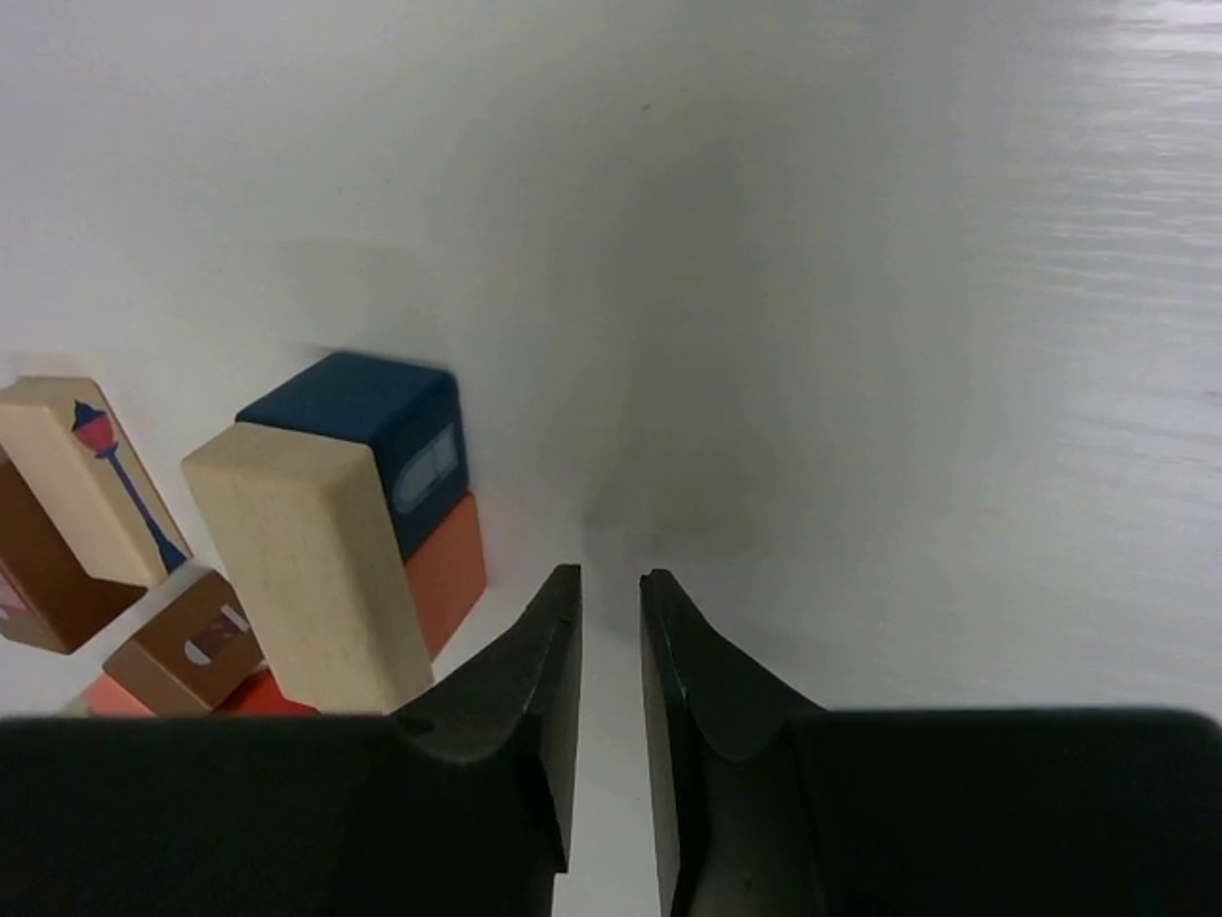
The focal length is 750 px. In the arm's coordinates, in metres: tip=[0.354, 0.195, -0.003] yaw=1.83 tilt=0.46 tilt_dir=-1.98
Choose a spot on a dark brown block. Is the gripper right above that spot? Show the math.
Dark brown block: at (193, 654)
Spot straight below the gripper: (632, 539)
Offset right in the picture ~ -0.125 m
Offset up in the picture ~ -0.062 m
Picture right, in the arm's axes = (cos(yaw), sin(yaw)) = (cos(1.83), sin(1.83)) = (-0.256, 0.967)
Picture up, in the arm's axes = (-sin(yaw), cos(yaw)) = (-0.967, -0.256)
Move = offset right * picture right + offset up * picture up = -0.125 * (-0.256, 0.967) + (-0.062) * (-0.967, -0.256) = (0.092, -0.105) m
New position = tip + move = (0.354, 0.195) + (0.092, -0.105) = (0.446, 0.090) m
Length of the move = sqrt(0.092**2 + (-0.105)**2) = 0.140 m
Lined up (within 0.02 m)? 0.140 >= 0.02, so no
